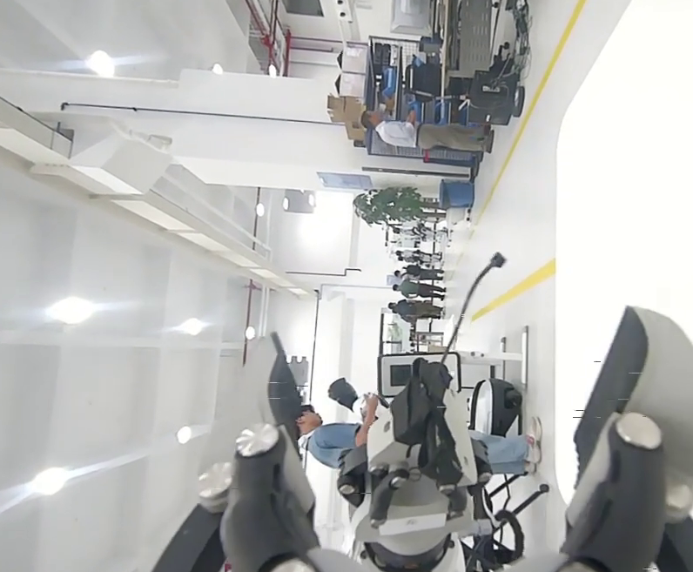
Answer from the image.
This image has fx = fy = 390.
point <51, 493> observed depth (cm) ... 510
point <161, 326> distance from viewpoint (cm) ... 663
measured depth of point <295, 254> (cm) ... 845
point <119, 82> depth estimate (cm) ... 595
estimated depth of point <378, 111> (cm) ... 544
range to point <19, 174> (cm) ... 546
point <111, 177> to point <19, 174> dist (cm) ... 79
